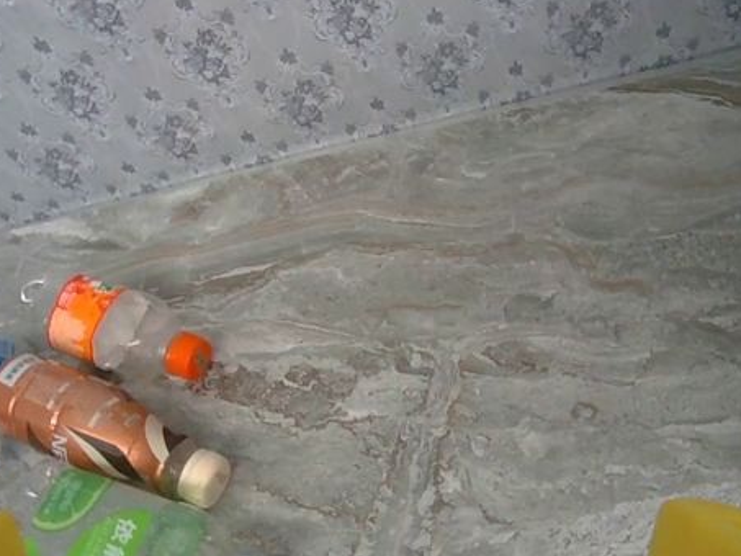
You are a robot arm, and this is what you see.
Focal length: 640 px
In which horizontal direction in the image must the orange-label bottle seen at x=108, y=324 be moved to line up with the gripper? right
with the orange-label bottle seen at x=108, y=324 as reference, is the brown bottle seen at x=102, y=425 up or down in the image down
left or right: which way should the brown bottle seen at x=102, y=425 move to be centred horizontally in the shot? right
